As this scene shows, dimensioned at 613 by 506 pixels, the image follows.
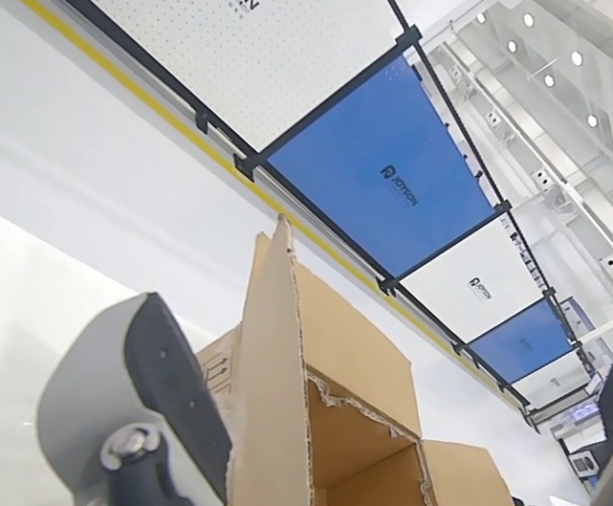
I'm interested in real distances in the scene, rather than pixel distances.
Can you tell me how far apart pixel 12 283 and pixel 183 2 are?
6.263ft

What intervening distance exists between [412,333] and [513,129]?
7558 millimetres

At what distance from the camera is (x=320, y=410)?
49.0 cm

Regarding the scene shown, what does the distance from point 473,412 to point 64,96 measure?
335.0 centimetres

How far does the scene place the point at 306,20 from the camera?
214.2cm

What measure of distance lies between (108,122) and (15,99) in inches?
13.75

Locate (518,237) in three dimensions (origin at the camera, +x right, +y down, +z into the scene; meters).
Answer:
(1.585, -0.133, 3.259)

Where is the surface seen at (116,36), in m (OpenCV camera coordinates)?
(-0.763, -0.872, 2.096)

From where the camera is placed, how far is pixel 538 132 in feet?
30.524

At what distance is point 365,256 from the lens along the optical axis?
3.133 metres

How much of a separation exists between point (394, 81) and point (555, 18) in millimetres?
9181

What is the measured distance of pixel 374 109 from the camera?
2.464m

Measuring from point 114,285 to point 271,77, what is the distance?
1.938 metres

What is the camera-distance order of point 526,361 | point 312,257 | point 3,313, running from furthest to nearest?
1. point 526,361
2. point 312,257
3. point 3,313

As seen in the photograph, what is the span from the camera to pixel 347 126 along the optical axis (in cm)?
251.0

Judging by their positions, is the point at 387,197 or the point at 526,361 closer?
the point at 387,197

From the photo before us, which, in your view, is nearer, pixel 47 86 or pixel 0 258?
pixel 0 258

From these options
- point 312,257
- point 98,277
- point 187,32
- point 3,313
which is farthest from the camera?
point 312,257

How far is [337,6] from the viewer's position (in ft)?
6.943

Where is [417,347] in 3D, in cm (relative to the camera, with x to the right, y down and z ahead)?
(81.1, 69.6, 327.1)

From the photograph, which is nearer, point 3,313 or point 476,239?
point 3,313

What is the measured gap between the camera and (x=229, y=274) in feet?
6.247

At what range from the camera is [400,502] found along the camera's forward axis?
0.499 meters
